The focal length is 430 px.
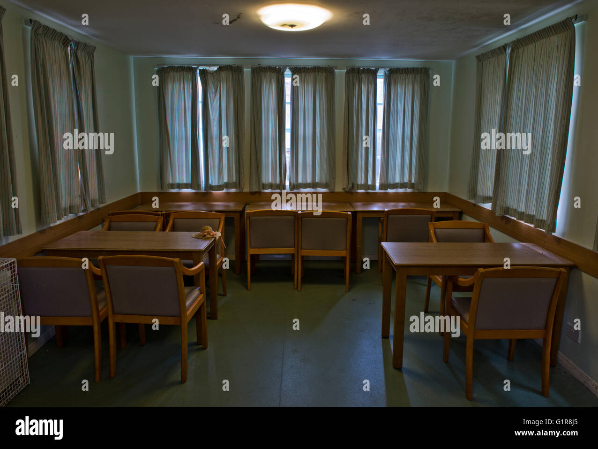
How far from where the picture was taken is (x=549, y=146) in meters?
3.32

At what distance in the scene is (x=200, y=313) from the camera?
3254 mm

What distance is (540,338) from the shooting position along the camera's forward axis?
2.81 m

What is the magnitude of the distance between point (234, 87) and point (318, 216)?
2128 mm

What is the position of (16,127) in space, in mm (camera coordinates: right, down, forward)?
(-2079, -713, 3159)

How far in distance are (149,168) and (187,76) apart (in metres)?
1.27

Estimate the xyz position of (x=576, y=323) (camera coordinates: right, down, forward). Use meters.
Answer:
(1.93, 0.69, 3.01)

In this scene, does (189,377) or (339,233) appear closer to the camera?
(189,377)

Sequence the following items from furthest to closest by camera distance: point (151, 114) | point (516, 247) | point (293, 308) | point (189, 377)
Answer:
1. point (151, 114)
2. point (293, 308)
3. point (516, 247)
4. point (189, 377)

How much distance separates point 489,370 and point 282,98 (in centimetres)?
384

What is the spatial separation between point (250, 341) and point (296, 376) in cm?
61

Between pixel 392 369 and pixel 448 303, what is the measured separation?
0.63 m

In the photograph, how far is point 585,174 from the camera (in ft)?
9.79

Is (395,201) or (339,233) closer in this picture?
(339,233)

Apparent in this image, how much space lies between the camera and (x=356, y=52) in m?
4.97

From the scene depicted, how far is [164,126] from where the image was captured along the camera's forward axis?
539 centimetres

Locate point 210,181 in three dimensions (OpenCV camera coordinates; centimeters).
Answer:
(-114, -55, 554)

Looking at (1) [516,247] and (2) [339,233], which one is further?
(2) [339,233]

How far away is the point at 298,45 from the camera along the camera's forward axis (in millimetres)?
4602

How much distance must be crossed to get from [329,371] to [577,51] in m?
2.87

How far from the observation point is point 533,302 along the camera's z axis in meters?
2.60

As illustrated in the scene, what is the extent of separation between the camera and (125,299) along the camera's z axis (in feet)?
9.19

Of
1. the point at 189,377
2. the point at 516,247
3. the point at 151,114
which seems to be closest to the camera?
the point at 189,377
